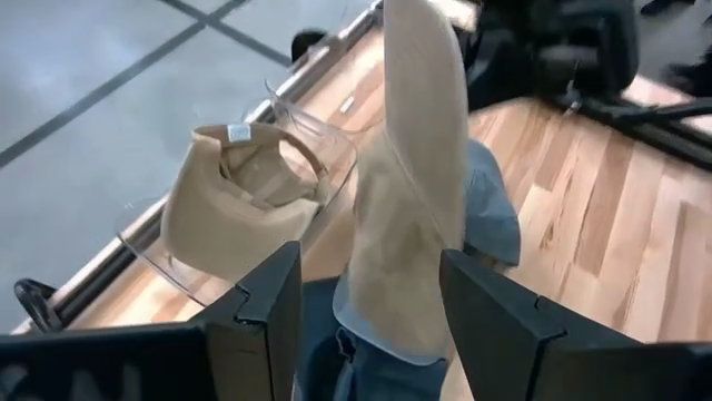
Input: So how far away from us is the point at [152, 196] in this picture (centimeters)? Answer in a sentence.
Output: The point at [152, 196] sits 145.4 centimeters from the camera.
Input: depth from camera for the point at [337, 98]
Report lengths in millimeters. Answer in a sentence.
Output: The point at [337, 98] has a depth from the camera of 643 millimeters.
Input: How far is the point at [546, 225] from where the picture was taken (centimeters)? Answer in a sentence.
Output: The depth of the point at [546, 225] is 54.7 centimeters.
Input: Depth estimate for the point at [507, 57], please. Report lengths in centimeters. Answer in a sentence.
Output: In this image, the depth of the point at [507, 57] is roughly 27.2 centimeters.
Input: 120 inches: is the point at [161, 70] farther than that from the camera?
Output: No.
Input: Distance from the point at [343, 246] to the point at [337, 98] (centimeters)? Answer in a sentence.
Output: The actual distance between the point at [337, 98] and the point at [343, 246] is close to 28.4 centimeters.
